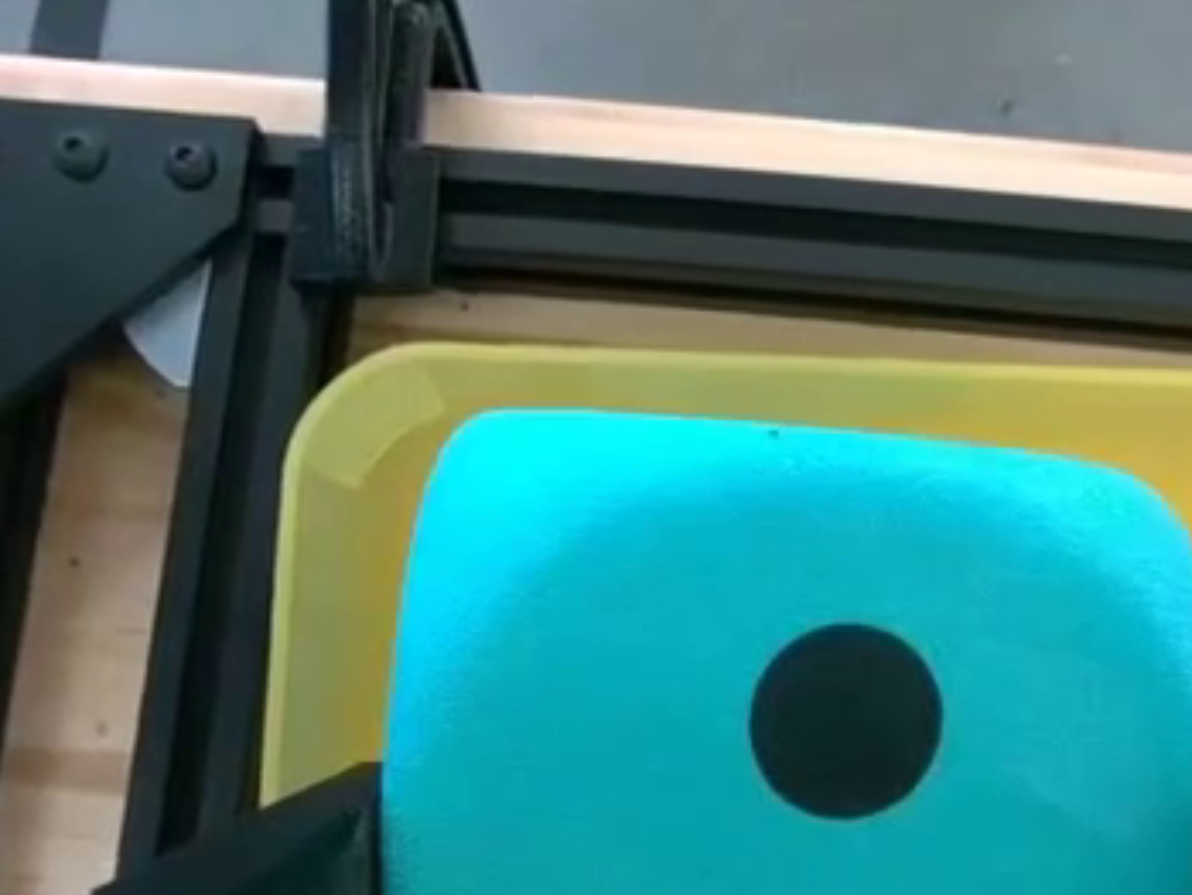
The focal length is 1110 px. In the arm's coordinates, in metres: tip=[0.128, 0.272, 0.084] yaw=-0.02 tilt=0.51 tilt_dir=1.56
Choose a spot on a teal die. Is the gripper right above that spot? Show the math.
Teal die: at (797, 804)
Spot straight below the gripper: (808, 800)
Gap right in the picture ≈ -0.002 m
Gap up in the picture ≈ 0.000 m
Picture right, in the arm's axes = (cos(yaw), sin(yaw)) = (cos(-0.02), sin(-0.02)) = (1.000, -0.020)
Picture up, in the arm's axes = (-sin(yaw), cos(yaw)) = (0.020, 1.000)
Move = gap right × picture right + gap up × picture up = -0.002 × (1.000, -0.020) + 0.000 × (0.020, 1.000) = (-0.002, 0.000) m
Target = tip + move = (0.128, 0.272) + (-0.002, 0.000) = (0.126, 0.272) m
Length of the move = √((-0.002)² + 0.000²) = 0.002 m
Lined up (within 0.02 m)? 0.002 < 0.02, so yes
